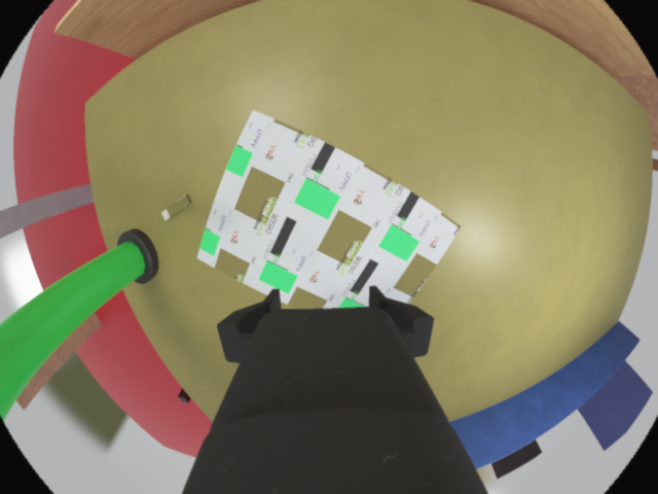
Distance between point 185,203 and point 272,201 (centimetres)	12.0
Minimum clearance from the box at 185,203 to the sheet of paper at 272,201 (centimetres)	2.9
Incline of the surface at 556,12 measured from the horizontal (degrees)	90
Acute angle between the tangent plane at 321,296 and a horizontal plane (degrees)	0
